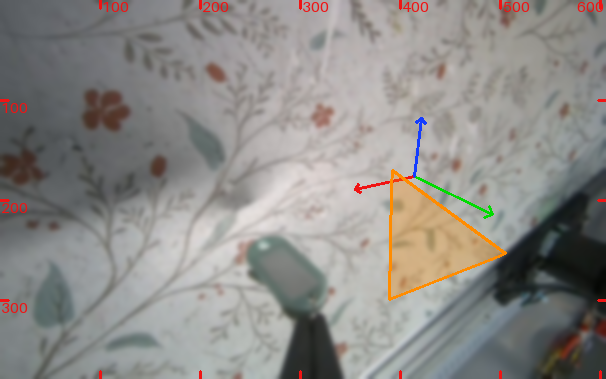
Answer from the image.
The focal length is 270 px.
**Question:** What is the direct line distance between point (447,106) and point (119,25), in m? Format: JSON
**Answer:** {"value_m": 0.210}

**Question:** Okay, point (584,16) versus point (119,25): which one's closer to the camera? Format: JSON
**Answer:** {"value": "point (119,25)"}

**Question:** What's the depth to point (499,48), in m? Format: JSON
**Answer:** {"value_m": 0.211}

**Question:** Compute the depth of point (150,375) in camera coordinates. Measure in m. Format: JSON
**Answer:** {"value_m": 0.160}

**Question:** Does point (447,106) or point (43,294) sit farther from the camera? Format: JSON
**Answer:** {"value": "point (447,106)"}

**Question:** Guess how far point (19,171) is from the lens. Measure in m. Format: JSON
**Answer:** {"value_m": 0.107}

